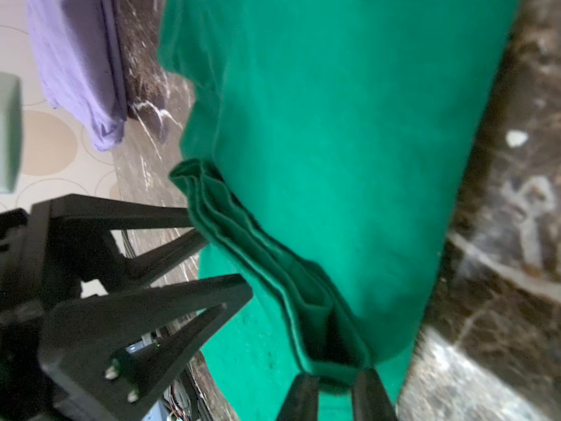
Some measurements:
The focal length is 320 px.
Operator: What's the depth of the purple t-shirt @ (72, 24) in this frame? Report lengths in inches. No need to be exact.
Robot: 13 in
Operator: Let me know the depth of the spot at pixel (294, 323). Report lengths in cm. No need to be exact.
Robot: 12 cm
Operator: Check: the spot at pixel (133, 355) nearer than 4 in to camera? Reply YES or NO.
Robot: NO
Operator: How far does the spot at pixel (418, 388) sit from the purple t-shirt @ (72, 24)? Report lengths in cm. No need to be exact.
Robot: 39 cm
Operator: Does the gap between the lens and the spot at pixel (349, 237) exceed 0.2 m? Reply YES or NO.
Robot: NO
